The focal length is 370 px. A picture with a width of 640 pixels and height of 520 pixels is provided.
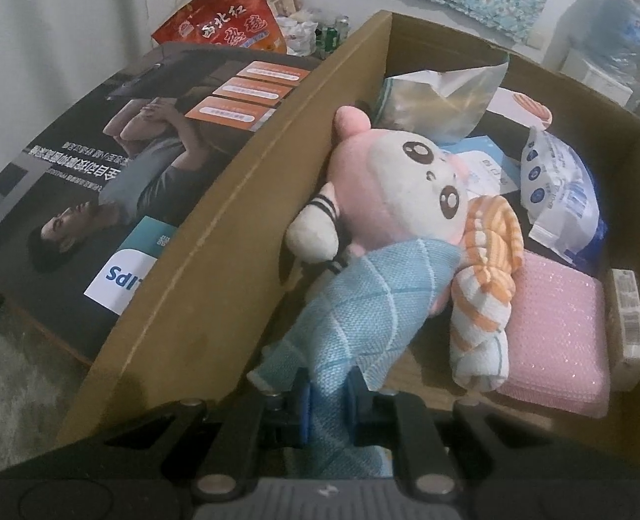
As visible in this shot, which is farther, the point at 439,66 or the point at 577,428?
the point at 439,66

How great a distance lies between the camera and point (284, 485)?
5.8 cm

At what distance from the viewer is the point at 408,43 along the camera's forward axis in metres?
0.293

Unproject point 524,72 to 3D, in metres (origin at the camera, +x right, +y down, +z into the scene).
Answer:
(0.182, -0.175, 0.269)

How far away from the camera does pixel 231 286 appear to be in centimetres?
14.4

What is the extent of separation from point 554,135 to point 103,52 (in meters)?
1.239

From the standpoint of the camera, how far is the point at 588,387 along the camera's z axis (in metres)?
0.170

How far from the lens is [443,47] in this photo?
0.926ft

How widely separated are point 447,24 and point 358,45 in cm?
156.9

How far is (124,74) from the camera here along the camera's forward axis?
521mm

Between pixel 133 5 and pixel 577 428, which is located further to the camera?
pixel 133 5

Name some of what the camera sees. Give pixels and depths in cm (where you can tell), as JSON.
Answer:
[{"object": "box", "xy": [234, 228], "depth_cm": 13.3}, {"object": "checked blue cloth", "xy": [367, 309]}]

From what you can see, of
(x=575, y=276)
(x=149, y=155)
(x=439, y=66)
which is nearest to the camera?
(x=575, y=276)

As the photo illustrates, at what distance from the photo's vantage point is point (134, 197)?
348 mm

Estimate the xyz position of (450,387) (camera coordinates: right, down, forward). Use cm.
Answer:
(7.6, 7.3, 19.7)

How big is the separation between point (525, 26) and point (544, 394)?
1.727 metres

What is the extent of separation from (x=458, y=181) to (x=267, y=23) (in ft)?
4.218

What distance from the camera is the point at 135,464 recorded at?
5.9 cm
